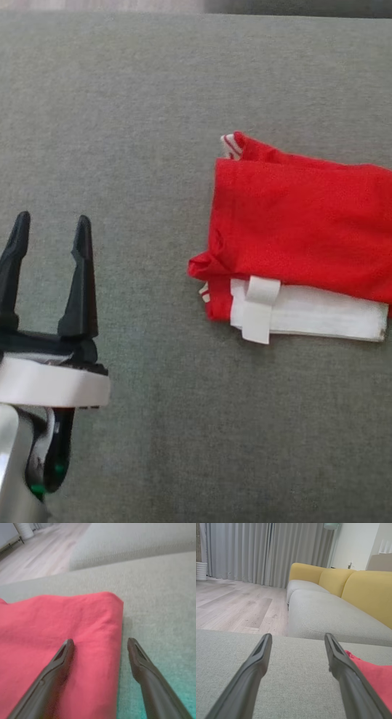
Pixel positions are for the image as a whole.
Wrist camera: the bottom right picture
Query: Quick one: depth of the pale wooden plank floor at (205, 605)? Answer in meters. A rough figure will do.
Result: roughly 1.6 meters
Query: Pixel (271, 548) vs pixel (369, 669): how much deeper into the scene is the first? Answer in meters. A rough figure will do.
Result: roughly 3.1 meters
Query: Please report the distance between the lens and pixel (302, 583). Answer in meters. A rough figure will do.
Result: roughly 2.1 meters
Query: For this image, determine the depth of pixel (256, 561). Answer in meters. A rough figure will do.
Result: roughly 3.4 meters
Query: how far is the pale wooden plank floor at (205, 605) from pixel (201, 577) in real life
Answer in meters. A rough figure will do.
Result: roughly 1.6 meters
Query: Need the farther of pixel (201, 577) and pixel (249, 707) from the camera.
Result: pixel (201, 577)
